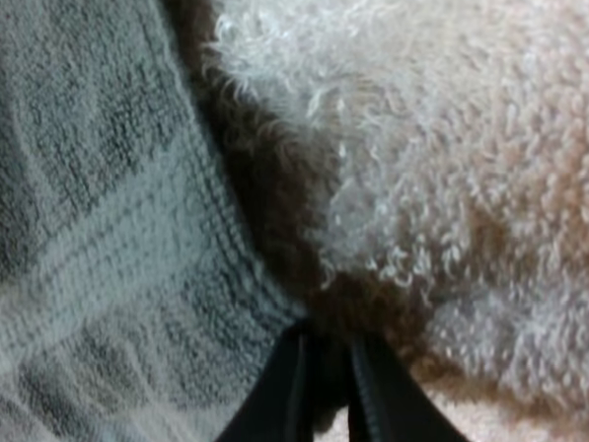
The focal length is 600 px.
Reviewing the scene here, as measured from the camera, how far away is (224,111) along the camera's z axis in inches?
4.70

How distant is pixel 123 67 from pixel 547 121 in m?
0.084

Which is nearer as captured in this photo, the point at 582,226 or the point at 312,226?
the point at 582,226

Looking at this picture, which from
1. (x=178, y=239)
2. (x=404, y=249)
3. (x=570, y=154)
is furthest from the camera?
(x=178, y=239)

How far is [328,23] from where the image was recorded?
10.0 centimetres

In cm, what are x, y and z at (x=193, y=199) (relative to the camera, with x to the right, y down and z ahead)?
(-2.1, -0.4, 12.7)

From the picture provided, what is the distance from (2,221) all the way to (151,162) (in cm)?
6.6

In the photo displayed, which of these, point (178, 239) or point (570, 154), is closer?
point (570, 154)

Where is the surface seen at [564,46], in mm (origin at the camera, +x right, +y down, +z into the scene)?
(36, -23, 81)

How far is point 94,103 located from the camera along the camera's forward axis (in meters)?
0.136

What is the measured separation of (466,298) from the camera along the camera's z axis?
106mm

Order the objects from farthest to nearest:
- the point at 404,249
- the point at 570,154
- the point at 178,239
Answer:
the point at 178,239
the point at 404,249
the point at 570,154

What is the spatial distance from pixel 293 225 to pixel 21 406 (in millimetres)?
145

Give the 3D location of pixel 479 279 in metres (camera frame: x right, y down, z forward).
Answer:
(0.032, 0.010, 0.103)

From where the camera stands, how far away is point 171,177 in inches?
5.13

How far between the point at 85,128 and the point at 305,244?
59 mm

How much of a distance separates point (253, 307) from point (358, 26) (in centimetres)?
6.1

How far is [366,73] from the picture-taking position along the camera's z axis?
0.099m

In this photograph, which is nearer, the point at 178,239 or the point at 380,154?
the point at 380,154

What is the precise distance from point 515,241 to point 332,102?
39 millimetres

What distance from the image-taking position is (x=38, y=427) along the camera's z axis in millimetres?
215

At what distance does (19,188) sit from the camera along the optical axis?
165 mm

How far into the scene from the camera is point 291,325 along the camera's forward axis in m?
0.122
